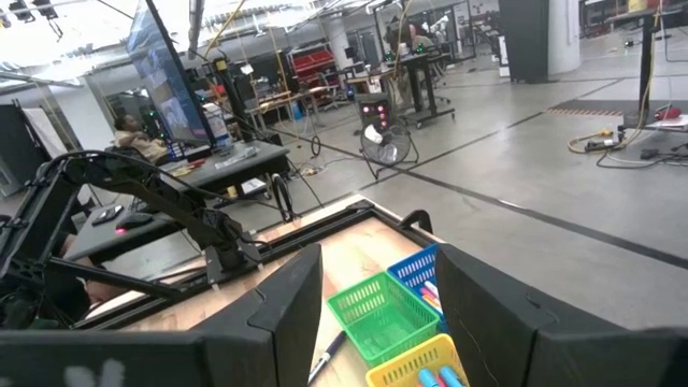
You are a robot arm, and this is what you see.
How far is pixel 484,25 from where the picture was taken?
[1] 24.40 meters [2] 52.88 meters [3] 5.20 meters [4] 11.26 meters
3
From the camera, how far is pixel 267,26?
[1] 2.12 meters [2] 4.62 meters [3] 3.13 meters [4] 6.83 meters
2
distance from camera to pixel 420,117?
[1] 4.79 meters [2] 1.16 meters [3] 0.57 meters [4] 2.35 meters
1
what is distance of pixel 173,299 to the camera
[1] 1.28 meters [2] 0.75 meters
2
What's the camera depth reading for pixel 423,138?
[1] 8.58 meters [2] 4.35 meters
2
